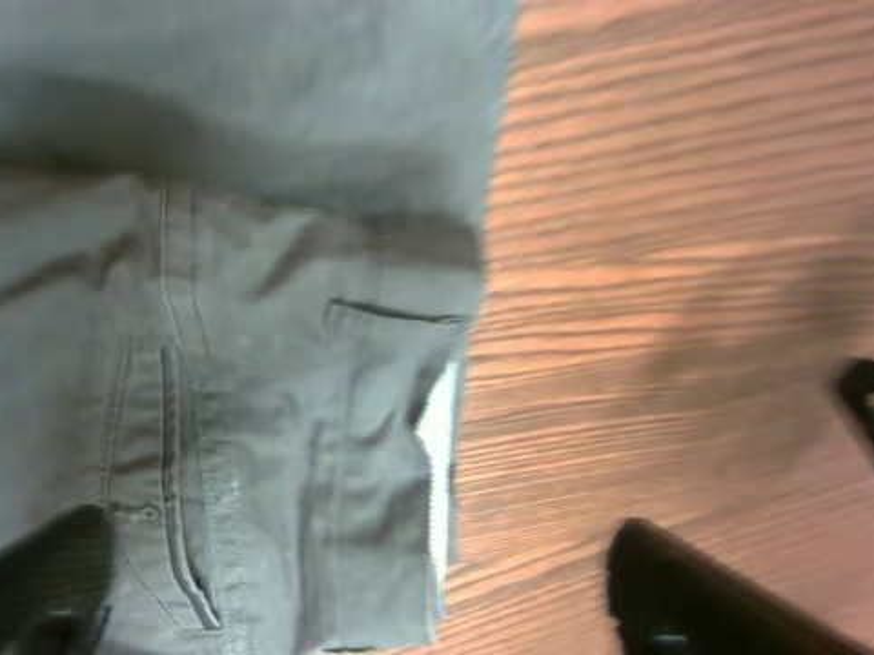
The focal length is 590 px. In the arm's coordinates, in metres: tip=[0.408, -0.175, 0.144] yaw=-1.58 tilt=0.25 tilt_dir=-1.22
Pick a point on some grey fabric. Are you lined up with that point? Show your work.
Grey fabric: at (150, 346)
Where the gripper would land: (273, 275)
Error right in the picture ≈ -0.050 m
Error up in the picture ≈ -0.026 m
Picture right, in the arm's axes = (cos(yaw), sin(yaw)) = (cos(-1.58), sin(-1.58)) = (-0.009, -1.000)
Picture up, in the arm's axes = (-sin(yaw), cos(yaw)) = (1.000, -0.009)
Move = error right × picture right + error up × picture up = -0.050 × (-0.009, -1.000) + (-0.026) × (1.000, -0.009) = (-0.026, 0.050) m
Goal = tip + move = (0.408, -0.175) + (-0.026, 0.050) = (0.382, -0.125) m
Distance to move = √((-0.026)² + 0.050²) = 0.056 m
Lined up (within 0.02 m)? 0.056 ≥ 0.02, so no
